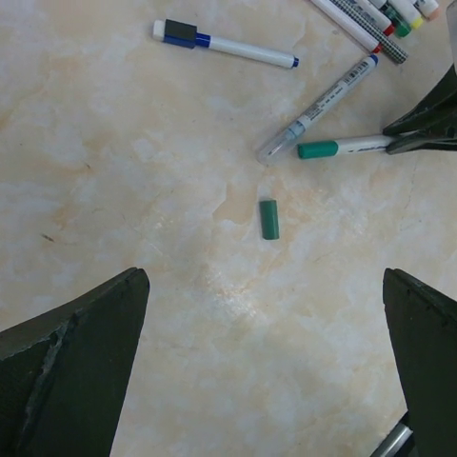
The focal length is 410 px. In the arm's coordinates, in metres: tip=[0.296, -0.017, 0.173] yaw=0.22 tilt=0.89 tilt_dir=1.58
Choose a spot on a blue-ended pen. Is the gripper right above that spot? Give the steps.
Blue-ended pen: at (174, 32)
Where the gripper would land: (210, 252)
Gap right in the picture ≈ -0.027 m
Gap up in the picture ≈ 0.157 m
Picture right, in the arm's axes = (cos(yaw), sin(yaw)) = (cos(0.22), sin(0.22)) = (0.976, 0.218)
Picture up, in the arm's axes = (-sin(yaw), cos(yaw)) = (-0.218, 0.976)
Move = gap right * picture right + gap up * picture up = -0.027 * (0.976, 0.218) + 0.157 * (-0.218, 0.976) = (-0.061, 0.147) m
Target = tip + move = (0.296, -0.017) + (-0.061, 0.147) = (0.235, 0.130) m
Length of the move = sqrt((-0.061)^2 + 0.147^2) = 0.159 m
Lined up (within 0.02 m)? 0.159 >= 0.02, so no
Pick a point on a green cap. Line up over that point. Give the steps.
Green cap: at (320, 149)
Where the gripper would land: (210, 252)
Gap right in the picture ≈ 0.086 m
Gap up in the picture ≈ 0.080 m
Picture right, in the arm's axes = (cos(yaw), sin(yaw)) = (cos(0.22), sin(0.22)) = (0.976, 0.218)
Picture up, in the arm's axes = (-sin(yaw), cos(yaw)) = (-0.218, 0.976)
Move = gap right * picture right + gap up * picture up = 0.086 * (0.976, 0.218) + 0.080 * (-0.218, 0.976) = (0.066, 0.097) m
Target = tip + move = (0.296, -0.017) + (0.066, 0.097) = (0.362, 0.080) m
Length of the move = sqrt(0.066^2 + 0.097^2) = 0.117 m
Lined up before moving (within 0.02 m)? 0.117 >= 0.02, so no
